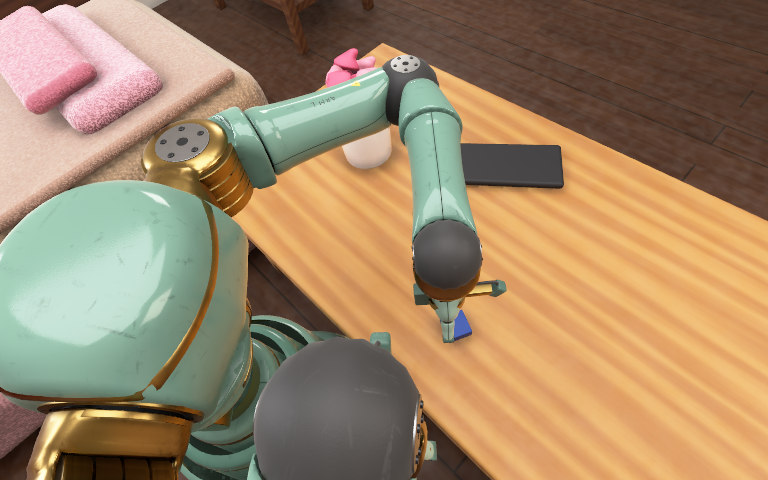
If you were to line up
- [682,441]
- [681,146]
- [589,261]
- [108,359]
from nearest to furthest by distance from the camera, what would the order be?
[108,359], [682,441], [589,261], [681,146]

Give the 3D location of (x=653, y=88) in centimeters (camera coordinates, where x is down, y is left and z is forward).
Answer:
(-61.7, -109.8, 162.9)

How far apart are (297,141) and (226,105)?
2.396ft

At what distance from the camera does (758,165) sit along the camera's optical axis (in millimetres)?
1375

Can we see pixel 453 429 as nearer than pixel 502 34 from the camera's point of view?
Yes

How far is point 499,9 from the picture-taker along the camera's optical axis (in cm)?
206.4

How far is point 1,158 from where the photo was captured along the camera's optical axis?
3.189 ft

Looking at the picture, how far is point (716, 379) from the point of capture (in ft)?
2.068

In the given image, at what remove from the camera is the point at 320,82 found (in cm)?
194.5

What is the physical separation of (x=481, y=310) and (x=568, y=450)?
9.91 inches

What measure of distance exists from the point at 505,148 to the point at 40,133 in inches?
45.10

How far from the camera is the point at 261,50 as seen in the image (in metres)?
2.161

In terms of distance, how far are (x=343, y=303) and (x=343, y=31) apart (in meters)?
1.854

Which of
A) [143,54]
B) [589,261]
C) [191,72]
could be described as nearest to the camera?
[589,261]

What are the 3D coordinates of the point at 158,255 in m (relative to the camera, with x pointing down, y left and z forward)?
(0.011, 0.167, 0.297)

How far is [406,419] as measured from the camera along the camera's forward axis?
0.469 feet

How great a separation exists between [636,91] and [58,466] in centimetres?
200.0

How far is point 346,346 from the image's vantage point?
0.156 m

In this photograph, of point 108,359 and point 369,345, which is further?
point 108,359

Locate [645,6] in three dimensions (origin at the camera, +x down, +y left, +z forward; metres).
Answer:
(-1.118, -1.253, 1.916)

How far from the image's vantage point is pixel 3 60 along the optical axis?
1.018 metres

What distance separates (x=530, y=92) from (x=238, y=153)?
159.0 cm

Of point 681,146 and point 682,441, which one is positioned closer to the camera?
point 682,441
